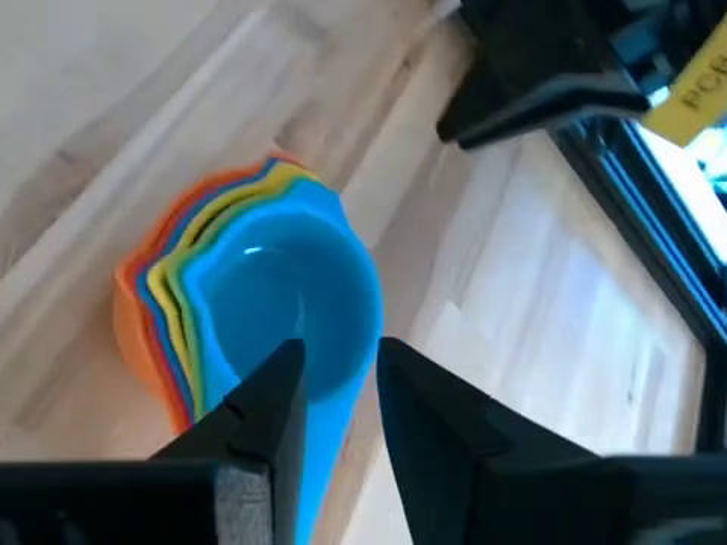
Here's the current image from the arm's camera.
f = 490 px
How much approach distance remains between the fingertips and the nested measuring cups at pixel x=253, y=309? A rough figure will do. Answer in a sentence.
The fingertips would draw even with the nested measuring cups at pixel x=253, y=309 after a forward move of 4 centimeters.
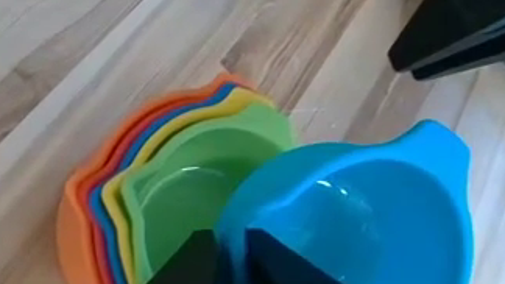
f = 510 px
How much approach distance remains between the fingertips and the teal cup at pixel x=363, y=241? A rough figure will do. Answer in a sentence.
The fingertips would draw even with the teal cup at pixel x=363, y=241 after a forward move of 2 centimeters.
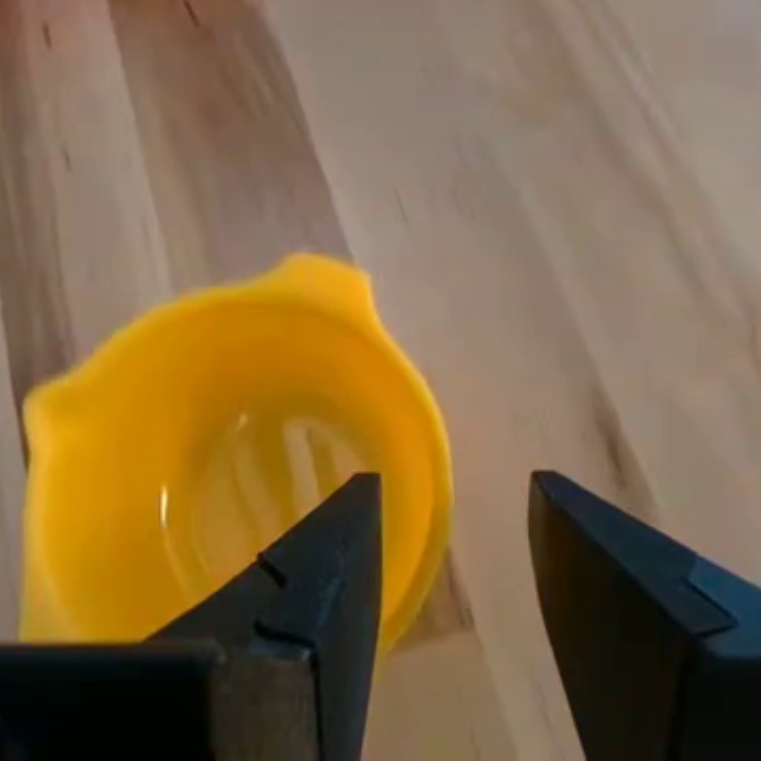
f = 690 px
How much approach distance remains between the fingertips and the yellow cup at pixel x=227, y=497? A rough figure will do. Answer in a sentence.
The fingertips would draw even with the yellow cup at pixel x=227, y=497 after a forward move of 3 centimeters.
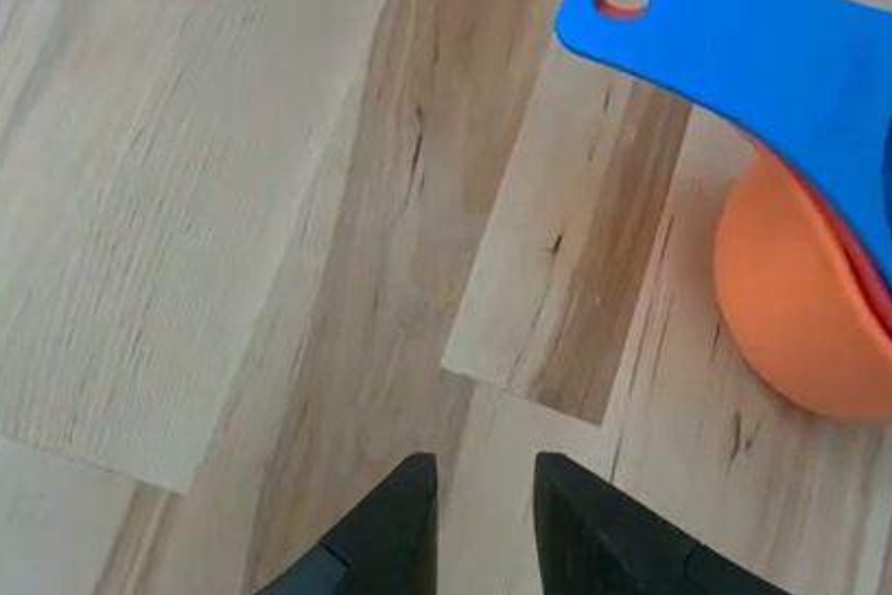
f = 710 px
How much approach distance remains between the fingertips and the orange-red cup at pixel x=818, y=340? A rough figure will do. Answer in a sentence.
The fingertips would draw even with the orange-red cup at pixel x=818, y=340 after a forward move of 5 centimeters.
